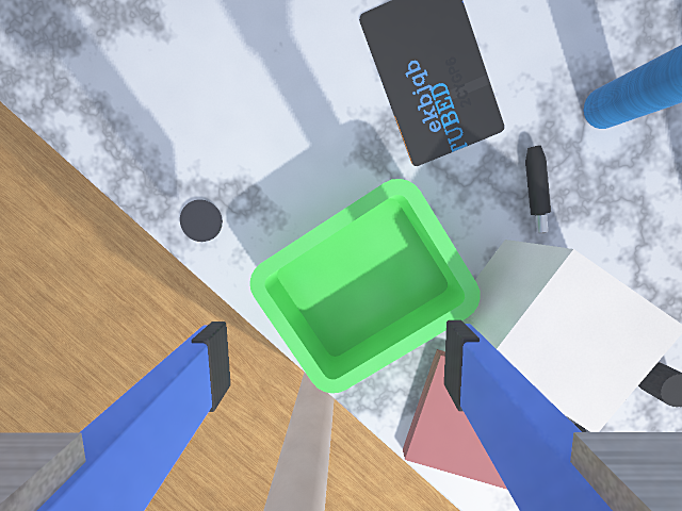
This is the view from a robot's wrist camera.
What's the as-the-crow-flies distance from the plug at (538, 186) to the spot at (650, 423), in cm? 16.2 cm
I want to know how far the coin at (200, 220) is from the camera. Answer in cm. 18.7 cm
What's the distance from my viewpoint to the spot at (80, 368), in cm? 100.1 cm
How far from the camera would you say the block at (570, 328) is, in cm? 13.3 cm
